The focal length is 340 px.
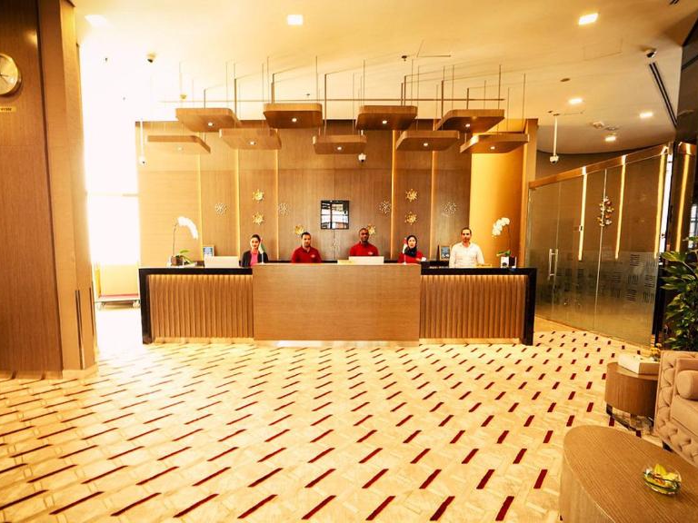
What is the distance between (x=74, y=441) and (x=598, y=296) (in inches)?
299

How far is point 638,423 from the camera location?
3079 millimetres

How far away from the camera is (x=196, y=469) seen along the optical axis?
2335 millimetres

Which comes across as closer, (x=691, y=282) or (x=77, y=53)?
(x=691, y=282)

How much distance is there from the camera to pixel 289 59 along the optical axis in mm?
5223

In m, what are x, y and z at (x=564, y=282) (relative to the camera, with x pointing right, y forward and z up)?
(4.37, 7.07, -0.43)

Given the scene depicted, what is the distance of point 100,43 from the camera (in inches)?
184

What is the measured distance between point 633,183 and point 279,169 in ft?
21.8

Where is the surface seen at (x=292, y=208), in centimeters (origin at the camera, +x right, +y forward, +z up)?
(-135, 793, 125)

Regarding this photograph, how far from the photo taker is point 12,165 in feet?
11.9

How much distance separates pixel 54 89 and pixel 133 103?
3665 mm

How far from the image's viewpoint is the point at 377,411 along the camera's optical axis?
10.5 ft

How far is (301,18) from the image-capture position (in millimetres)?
4197

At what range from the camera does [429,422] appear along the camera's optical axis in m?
3.02

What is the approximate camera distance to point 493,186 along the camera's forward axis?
790 cm

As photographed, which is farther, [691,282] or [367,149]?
[367,149]

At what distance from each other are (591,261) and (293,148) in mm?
6485

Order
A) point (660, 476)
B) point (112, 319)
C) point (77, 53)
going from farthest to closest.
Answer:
point (112, 319) > point (77, 53) > point (660, 476)

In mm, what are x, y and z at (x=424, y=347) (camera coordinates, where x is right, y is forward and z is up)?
(1136, 5199, -1301)

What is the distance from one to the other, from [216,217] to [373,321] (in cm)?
493

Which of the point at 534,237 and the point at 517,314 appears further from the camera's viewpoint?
the point at 534,237

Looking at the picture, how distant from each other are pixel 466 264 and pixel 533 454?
4082mm

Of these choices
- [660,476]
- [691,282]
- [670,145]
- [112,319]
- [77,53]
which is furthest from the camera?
[112,319]
